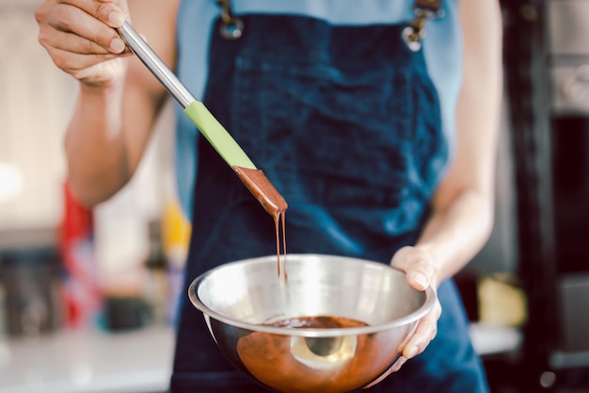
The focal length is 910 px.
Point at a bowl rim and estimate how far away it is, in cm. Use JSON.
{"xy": [307, 331], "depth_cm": 65.8}
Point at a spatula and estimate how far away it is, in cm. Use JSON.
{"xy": [206, 124], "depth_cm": 76.9}
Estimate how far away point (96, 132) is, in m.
0.88
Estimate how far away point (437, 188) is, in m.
1.03
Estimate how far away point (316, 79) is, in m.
0.95
